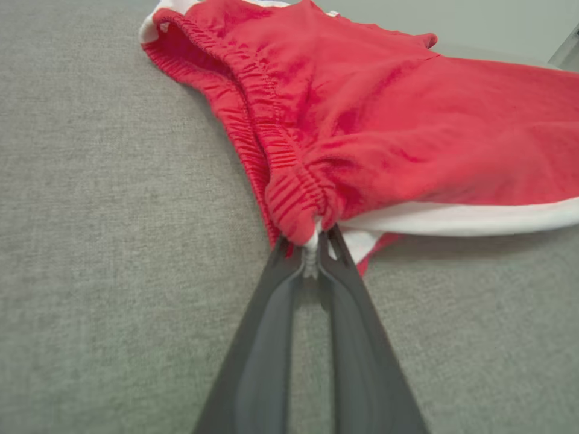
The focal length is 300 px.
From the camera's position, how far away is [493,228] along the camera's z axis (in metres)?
0.12

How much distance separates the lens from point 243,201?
0.444ft

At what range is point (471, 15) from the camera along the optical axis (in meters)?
0.66

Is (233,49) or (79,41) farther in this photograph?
(79,41)

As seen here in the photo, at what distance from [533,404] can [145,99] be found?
0.23 m

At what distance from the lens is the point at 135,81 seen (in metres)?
0.17

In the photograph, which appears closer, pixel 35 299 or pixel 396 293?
pixel 35 299

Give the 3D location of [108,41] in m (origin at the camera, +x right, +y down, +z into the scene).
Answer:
(-0.122, -0.119, 0.196)

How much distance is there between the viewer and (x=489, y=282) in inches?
5.47

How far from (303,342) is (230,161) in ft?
0.30

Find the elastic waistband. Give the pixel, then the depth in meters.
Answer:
(259, 90), 0.149 meters

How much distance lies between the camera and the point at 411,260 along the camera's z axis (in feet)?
0.45

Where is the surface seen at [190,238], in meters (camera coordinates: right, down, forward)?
(-0.040, 0.008, 0.120)

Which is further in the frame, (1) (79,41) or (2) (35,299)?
(1) (79,41)

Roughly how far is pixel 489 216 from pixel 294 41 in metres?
0.15

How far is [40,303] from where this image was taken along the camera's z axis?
0.321ft

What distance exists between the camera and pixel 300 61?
0.17 m

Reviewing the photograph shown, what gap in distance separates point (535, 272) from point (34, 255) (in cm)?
22.5
